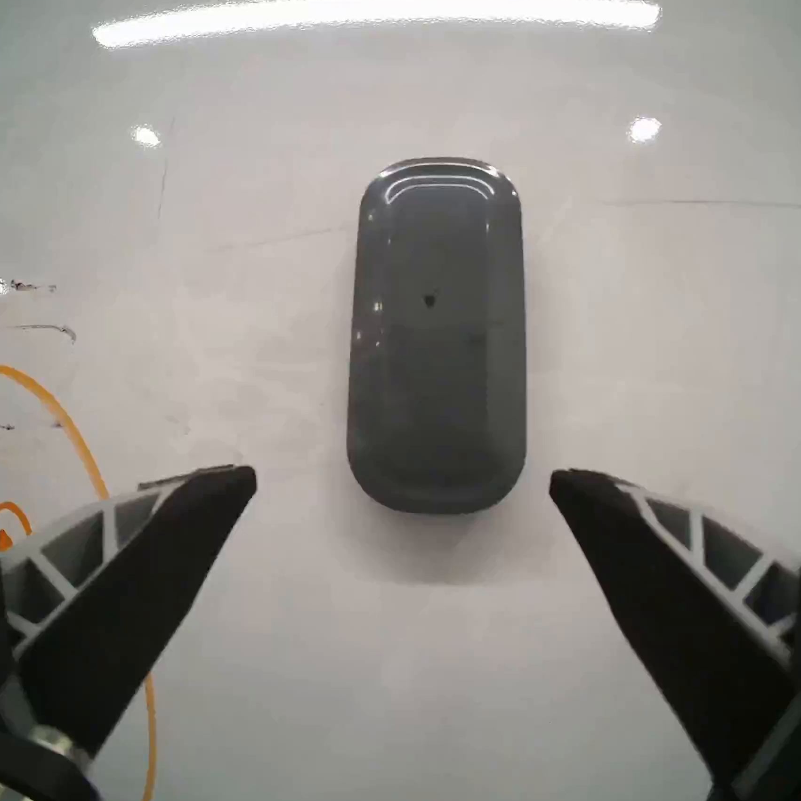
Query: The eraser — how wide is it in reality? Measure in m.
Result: 0.059 meters.
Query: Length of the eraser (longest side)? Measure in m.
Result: 0.125 meters.
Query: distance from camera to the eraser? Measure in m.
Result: 0.150 meters.
